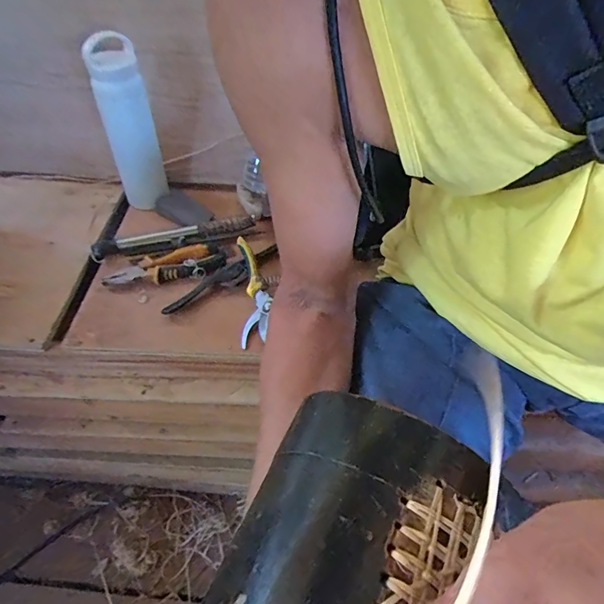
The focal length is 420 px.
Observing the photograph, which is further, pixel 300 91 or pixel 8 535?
pixel 8 535

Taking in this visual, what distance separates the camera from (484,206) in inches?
12.36

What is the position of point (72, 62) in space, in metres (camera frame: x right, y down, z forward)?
(-0.389, -0.406, 0.712)

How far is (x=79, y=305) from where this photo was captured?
53.2cm

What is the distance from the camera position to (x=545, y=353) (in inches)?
13.43

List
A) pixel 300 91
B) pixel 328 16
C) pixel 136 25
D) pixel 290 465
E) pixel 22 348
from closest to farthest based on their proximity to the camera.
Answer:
1. pixel 328 16
2. pixel 300 91
3. pixel 290 465
4. pixel 22 348
5. pixel 136 25

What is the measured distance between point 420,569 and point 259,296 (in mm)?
373

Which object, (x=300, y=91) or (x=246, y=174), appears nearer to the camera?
(x=300, y=91)

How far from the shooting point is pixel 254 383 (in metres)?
0.528

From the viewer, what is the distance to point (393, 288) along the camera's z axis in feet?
1.430

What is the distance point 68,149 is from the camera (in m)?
0.799

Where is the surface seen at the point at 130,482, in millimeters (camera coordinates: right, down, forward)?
(-278, 293, 682)

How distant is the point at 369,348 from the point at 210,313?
0.734ft

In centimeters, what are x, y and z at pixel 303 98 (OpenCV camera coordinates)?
(0.1, -11.3, 23.3)

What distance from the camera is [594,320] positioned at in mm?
297

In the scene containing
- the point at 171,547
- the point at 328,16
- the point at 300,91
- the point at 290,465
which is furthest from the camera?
the point at 171,547

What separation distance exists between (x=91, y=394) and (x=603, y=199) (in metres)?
0.561

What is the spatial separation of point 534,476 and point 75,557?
2.209 feet

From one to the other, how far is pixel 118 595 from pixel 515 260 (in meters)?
0.664

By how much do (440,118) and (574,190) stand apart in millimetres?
96

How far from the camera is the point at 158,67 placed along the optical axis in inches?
23.86

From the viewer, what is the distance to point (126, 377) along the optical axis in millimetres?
538

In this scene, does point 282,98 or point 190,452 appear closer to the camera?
point 282,98
